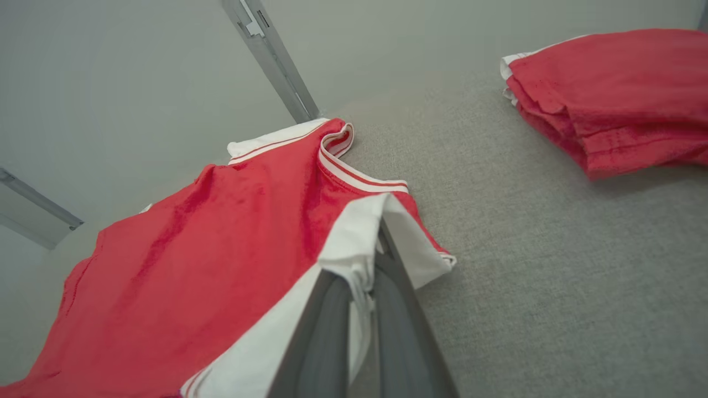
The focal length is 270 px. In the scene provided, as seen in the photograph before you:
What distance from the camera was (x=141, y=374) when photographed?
184 mm

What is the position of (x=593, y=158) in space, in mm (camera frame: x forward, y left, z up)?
(154, -143, 24)

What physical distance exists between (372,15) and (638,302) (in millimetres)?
583

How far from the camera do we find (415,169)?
23.6 centimetres

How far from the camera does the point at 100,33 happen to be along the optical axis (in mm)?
510

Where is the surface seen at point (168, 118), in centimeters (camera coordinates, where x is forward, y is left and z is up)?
(63.6, 44.1, 19.4)

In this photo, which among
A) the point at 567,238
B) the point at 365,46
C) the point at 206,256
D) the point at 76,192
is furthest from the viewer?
the point at 76,192

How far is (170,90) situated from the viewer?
0.59 meters

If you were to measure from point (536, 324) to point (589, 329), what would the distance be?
23mm

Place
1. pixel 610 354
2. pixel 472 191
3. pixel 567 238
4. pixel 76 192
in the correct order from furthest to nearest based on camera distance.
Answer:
pixel 76 192 → pixel 472 191 → pixel 567 238 → pixel 610 354

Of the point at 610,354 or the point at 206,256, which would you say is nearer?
the point at 610,354

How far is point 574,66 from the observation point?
0.20 meters

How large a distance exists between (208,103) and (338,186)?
0.55 meters

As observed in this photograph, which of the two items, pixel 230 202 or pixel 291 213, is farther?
pixel 230 202

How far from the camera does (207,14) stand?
1.657 feet

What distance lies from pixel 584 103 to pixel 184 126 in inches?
29.63

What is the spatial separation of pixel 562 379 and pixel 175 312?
26.2cm

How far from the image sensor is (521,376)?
0.415ft

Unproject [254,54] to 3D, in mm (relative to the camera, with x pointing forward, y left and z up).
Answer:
(560, 206, 304)

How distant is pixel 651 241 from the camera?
0.454ft

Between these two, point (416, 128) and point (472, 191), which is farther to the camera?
point (416, 128)

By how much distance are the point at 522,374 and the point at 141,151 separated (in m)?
0.87

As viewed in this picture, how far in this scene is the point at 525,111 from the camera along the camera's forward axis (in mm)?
230
